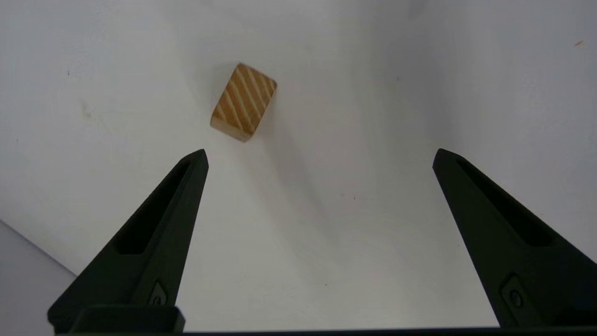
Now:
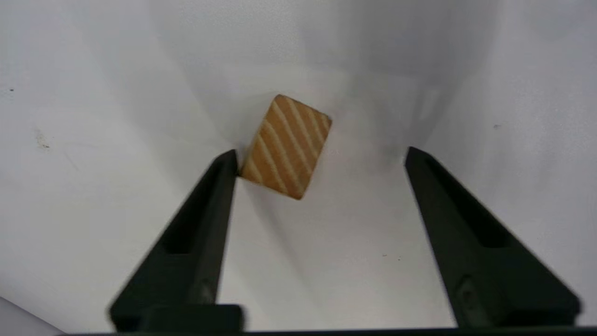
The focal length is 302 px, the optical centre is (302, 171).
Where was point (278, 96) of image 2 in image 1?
[239, 64]
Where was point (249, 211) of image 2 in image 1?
[231, 162]
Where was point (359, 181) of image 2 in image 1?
[308, 130]
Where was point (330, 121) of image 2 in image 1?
[275, 84]
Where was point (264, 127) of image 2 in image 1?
[229, 84]
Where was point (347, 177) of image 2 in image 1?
[299, 128]
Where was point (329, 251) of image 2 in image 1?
[296, 195]
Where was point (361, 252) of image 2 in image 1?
[321, 195]
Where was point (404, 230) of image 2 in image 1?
[350, 172]
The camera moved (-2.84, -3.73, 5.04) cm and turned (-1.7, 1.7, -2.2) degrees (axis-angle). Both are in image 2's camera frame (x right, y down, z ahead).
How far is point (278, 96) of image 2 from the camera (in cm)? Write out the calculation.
Match in image 1: (239, 64)
Lens distortion: small
Corrected for the turn = (239, 64) rotated by (1.7, -1.7, 2.2) degrees = (233, 51)
Parallax in x = 233 − 278 = -45 px
Pixels from centre = 233 − 302 = -69 px
Depth = (focal length × move right − pixels from centre × move ahead) / parallax = (302 × (-2.84) − (-69) × 5.04) / (-45) = (-857.68 − (-347.76)) / (-45) = -509.92 / (-45) = 11.3 cm
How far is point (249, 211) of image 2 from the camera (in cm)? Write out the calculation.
Match in image 1: (231, 162)
Lens distortion: small
Corrected for the turn = (231, 162) rotated by (1.7, -1.7, 2.2) degrees = (222, 150)
Parallax in y = 150 − 211 = -61 px
Pixels from centre = 150 − 171 = -21 px
Depth = (focal length × move down − pixels from centre × move ahead) / parallax = (302 × (-3.73) − (-21) × 5.04) / (-61) = (-1126.46 − (-105.84)) / (-61) = -1020.62 / (-61) = 16.7 cm
